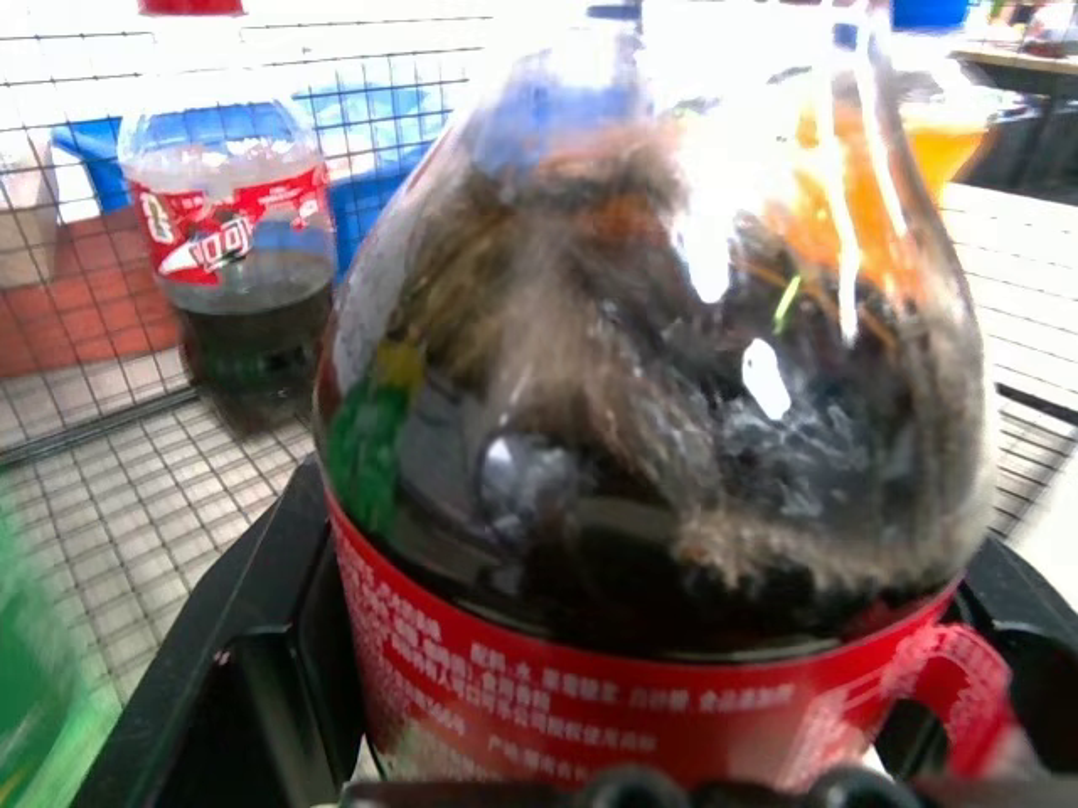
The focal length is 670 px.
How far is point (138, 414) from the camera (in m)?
0.286
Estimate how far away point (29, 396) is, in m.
0.293
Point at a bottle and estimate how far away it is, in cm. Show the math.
Position in the image: (223, 164)
Opposite edges: (145, 232), (325, 176)
Size in pixels = sqrt((325 - 145)**2 + (232 - 176)**2) = 189 px
True size ~ 6.2 cm
Depth = focal length * true size / size in pixels = 670 * 6.2 / 189 = 22.0 cm
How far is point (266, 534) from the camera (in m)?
0.069
